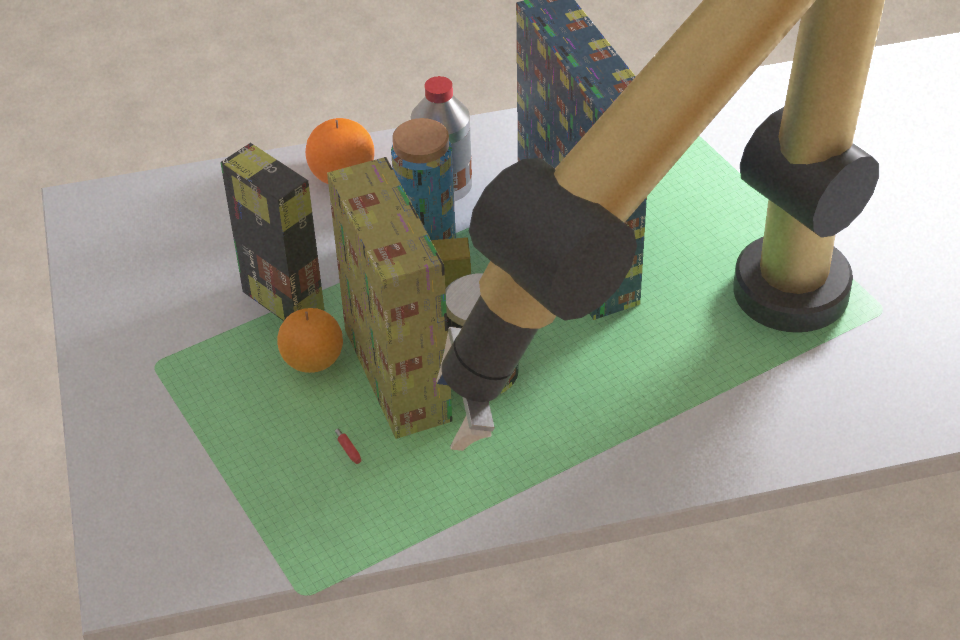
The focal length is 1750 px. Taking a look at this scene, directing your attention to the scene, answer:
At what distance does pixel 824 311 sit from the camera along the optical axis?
1785 mm

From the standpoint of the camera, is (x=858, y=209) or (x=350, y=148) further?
(x=350, y=148)

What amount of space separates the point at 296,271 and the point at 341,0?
1758 mm

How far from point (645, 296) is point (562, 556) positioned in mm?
746

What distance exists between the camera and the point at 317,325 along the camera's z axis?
1.746m

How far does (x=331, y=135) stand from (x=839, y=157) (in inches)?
22.56

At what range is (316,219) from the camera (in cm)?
194.1

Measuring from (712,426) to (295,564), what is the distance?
0.429 m

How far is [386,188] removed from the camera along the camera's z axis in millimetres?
1645

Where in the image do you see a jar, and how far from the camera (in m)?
(426,173), 1.798 m

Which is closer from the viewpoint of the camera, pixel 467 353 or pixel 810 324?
pixel 467 353

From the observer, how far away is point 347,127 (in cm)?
194.0

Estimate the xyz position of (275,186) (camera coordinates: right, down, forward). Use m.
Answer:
(-0.199, -0.130, 1.704)

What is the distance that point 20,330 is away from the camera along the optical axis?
283.0 cm

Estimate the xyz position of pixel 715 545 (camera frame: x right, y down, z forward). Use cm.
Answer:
(33.6, 32.2, 250.3)

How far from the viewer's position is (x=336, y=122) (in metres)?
1.931

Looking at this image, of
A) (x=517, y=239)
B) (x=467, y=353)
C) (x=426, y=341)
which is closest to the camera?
(x=517, y=239)

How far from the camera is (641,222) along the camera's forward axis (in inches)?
68.88

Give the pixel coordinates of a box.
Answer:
[272,232]
